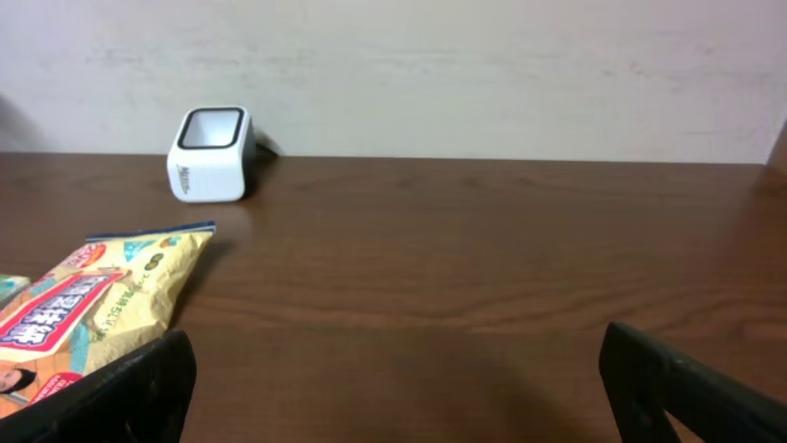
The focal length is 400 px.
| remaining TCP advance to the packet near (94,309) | 0.168 metres |
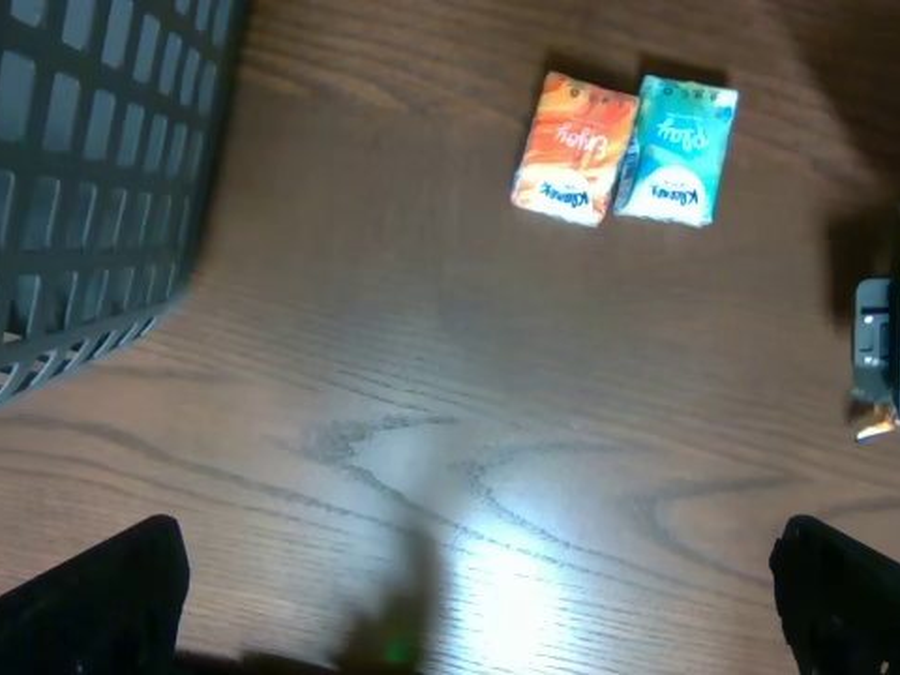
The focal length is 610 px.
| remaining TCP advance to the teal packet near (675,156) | 0.265 metres |
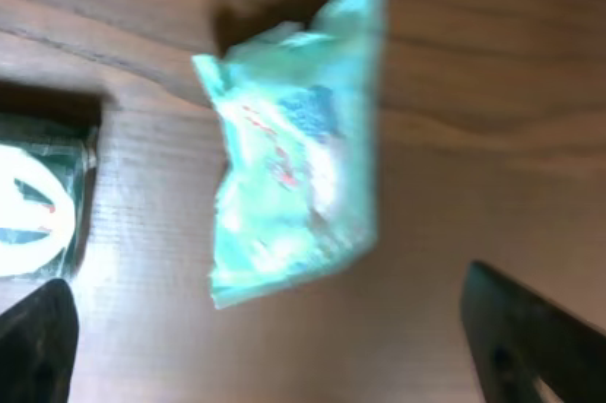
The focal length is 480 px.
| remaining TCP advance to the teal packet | 0.080 metres |
